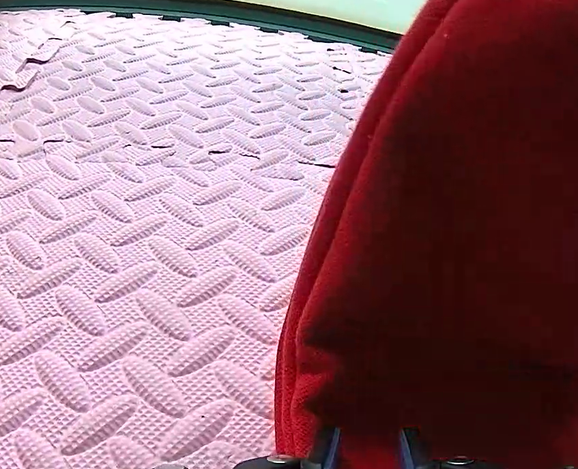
The 3D distance between the garment at pixel <531, 163> and the pink mat at pixel <94, 245> comes to 203 mm.
A string stretched from pixel <531, 167> to pixel <7, 204> would measure 261 mm.
From the camera's viewpoint, the closer of the garment at pixel <531, 163> and the pink mat at pixel <94, 245> is the garment.
In this photo, of pixel <102, 54> and pixel <377, 193>, the one closer to the camera is pixel <377, 193>.
Pixel <7, 204> sits 257 mm from the camera.
Pixel <186, 207> sits deeper in the scene than pixel <551, 333>, by 133 mm.
The direct distance between pixel <551, 333> and pixel <26, 367> works out to 199 mm.
